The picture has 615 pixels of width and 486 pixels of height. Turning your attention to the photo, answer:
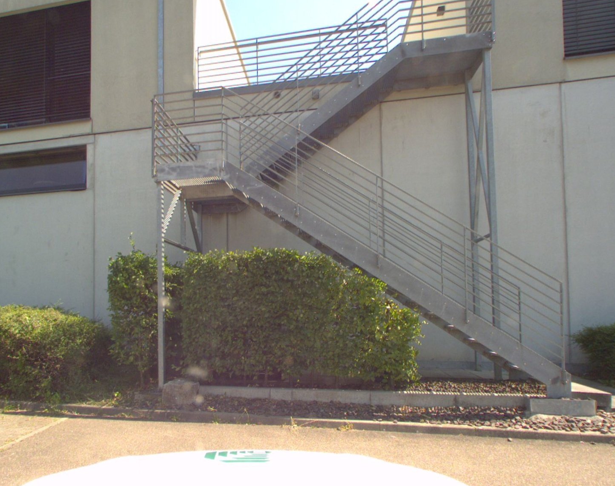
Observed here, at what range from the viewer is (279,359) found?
18.5 ft

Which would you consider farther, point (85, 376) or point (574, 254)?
point (574, 254)

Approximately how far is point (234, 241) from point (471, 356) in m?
4.67

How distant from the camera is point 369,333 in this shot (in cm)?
569

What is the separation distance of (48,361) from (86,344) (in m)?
0.74

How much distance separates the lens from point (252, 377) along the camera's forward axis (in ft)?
20.2

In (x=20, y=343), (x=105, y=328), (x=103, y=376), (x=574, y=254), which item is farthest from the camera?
(x=574, y=254)

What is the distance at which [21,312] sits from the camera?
222 inches

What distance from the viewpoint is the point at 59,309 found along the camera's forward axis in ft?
21.0

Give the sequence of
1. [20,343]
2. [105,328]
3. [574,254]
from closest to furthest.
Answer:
[20,343] < [105,328] < [574,254]

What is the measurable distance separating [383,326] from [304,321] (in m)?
1.08

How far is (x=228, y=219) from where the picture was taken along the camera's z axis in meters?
8.12

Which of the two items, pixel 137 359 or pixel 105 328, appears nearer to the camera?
pixel 137 359

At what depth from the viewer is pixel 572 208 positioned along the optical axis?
7908mm

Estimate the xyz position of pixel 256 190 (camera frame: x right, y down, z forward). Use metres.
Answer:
(-0.75, -0.71, 5.78)

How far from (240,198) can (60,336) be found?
3.52 meters

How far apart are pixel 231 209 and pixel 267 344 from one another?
332 cm

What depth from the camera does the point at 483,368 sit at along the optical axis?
7.34 meters

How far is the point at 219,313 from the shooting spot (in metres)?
5.55

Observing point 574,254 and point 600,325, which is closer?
point 600,325

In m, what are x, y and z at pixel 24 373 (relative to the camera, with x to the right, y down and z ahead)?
(-4.18, 1.86, 5.31)

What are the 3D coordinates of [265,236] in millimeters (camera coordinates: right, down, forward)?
(-876, -131, 8017)

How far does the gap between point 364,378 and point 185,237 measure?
4436 millimetres
